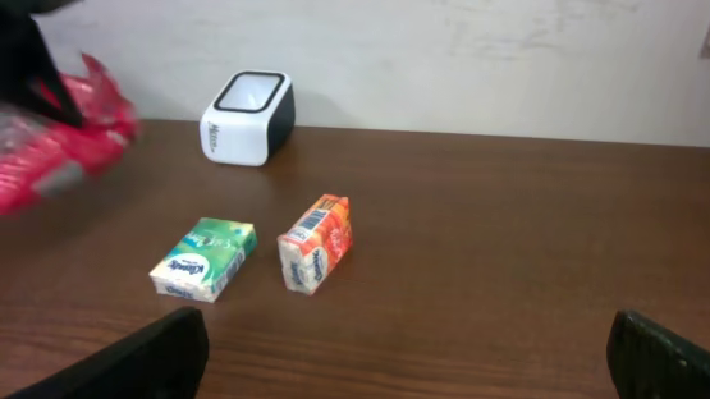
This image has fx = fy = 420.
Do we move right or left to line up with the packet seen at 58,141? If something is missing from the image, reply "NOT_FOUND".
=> left
